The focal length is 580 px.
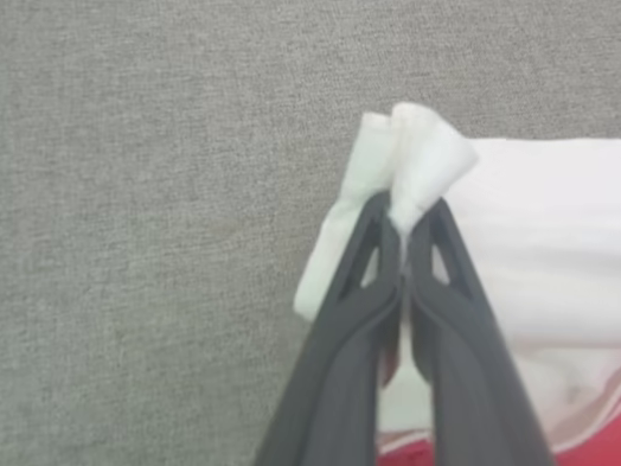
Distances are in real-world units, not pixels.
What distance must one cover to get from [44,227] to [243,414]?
0.086 metres

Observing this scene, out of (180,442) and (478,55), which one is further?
(478,55)

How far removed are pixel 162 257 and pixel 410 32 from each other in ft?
0.417

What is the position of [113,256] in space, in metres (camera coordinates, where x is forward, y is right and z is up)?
(0.197, -0.060, -0.007)

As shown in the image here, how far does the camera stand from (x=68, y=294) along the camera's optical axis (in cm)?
19.3

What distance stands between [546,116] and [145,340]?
159 millimetres

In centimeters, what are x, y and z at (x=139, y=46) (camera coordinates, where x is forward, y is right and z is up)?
(22.8, -6.4, 7.0)

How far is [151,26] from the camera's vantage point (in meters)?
0.231

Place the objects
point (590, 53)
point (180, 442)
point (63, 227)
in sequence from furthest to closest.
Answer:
point (590, 53), point (63, 227), point (180, 442)

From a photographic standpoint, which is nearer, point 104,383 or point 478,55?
point 104,383

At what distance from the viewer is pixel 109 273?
195 millimetres

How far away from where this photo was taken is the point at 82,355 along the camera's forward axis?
0.611 feet

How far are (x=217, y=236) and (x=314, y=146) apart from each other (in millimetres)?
45

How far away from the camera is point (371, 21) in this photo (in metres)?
0.231

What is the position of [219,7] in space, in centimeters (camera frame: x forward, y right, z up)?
(23.5, -3.6, 9.0)

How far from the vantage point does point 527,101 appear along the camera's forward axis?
214mm

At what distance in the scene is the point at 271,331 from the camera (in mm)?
187

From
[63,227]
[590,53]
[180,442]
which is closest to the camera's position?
[180,442]

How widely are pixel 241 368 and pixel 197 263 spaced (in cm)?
3.6

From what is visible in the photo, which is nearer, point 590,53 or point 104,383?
point 104,383

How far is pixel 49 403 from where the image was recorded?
7.18 inches

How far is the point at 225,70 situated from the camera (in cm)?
22.2

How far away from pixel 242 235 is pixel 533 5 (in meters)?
0.159
